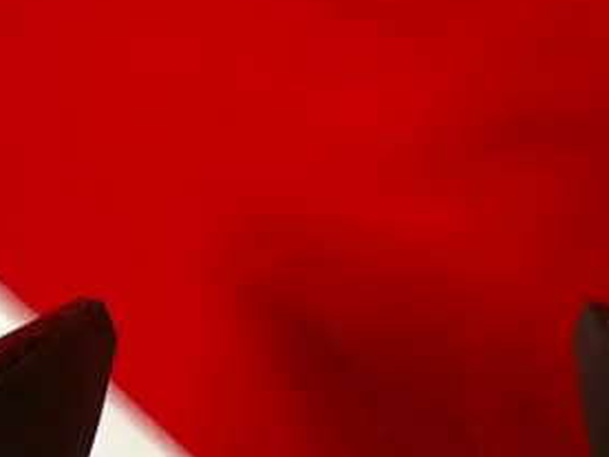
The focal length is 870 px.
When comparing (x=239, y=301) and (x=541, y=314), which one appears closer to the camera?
(x=541, y=314)

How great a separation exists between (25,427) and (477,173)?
0.10 metres

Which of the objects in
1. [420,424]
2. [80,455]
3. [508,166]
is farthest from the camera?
[420,424]

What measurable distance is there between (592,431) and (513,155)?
0.06 meters

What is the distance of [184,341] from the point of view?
0.727 ft

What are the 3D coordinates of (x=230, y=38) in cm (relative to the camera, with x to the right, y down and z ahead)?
(-1.7, -4.3, 19.9)

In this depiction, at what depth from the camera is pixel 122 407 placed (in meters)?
0.24

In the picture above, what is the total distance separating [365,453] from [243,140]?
7.8cm

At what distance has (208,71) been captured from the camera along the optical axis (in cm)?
20.3

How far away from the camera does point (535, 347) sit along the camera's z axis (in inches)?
6.87

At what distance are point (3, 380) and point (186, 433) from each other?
0.405 feet

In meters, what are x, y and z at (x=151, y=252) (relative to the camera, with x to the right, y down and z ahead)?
(-0.038, 0.006, 0.221)

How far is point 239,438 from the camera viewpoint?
0.22m

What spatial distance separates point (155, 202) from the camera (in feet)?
0.71

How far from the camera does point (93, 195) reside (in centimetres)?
22.7

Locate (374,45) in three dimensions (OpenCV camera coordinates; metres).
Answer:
(0.015, -0.039, 0.183)

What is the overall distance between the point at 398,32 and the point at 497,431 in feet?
0.29

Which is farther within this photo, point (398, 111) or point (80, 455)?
point (398, 111)

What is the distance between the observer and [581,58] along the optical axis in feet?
0.52

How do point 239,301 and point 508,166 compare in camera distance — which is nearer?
point 508,166

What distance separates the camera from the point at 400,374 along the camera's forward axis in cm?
19.1

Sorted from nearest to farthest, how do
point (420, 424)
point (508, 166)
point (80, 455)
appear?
point (80, 455)
point (508, 166)
point (420, 424)

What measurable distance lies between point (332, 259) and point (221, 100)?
45mm
